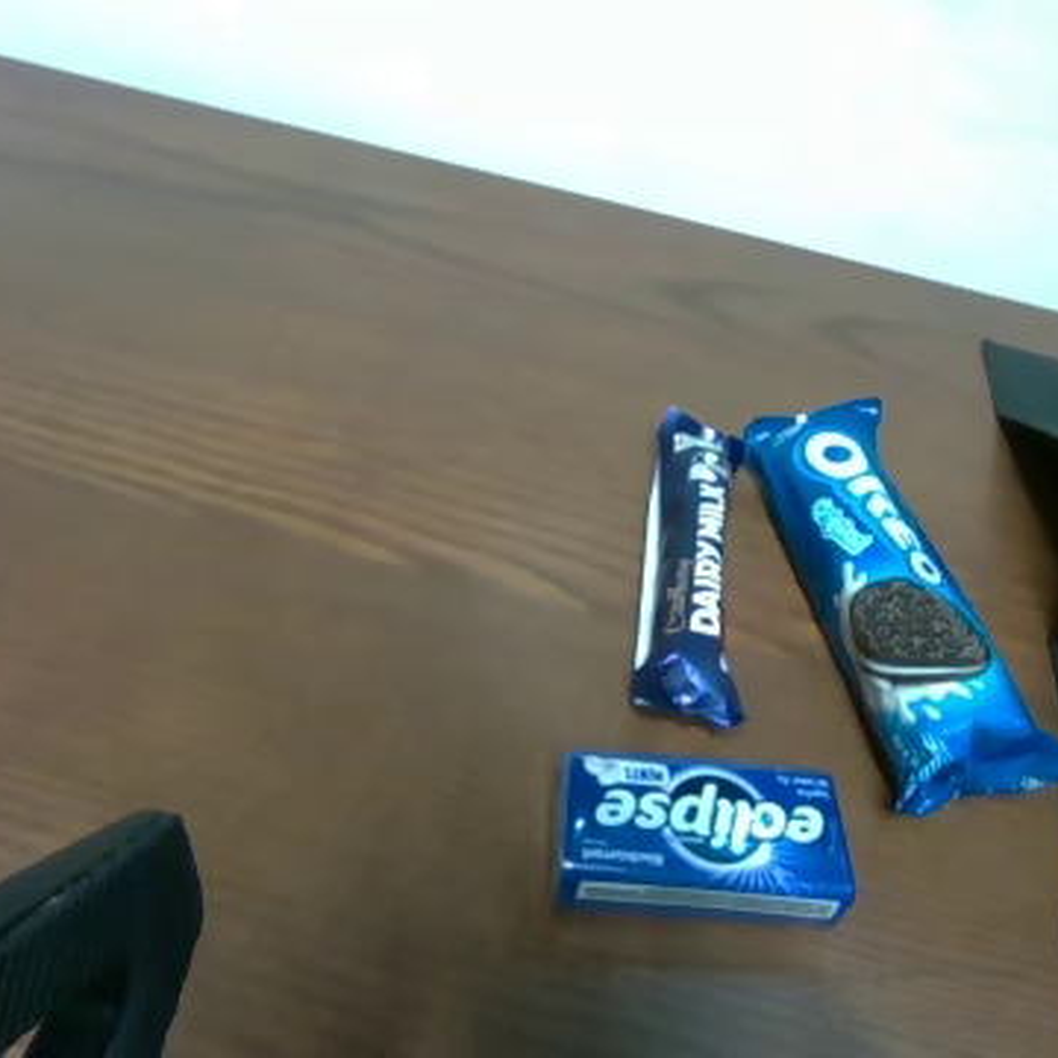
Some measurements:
- Would the blue Eclipse box at (709,839) be narrow enough to fit between fingers spread 7 cm apart? Yes or no?
- Yes
- The blue Oreo packet at (962,745) is where the blue Eclipse box at (709,839) has to end up. Which way does it move, left or right?
- Right
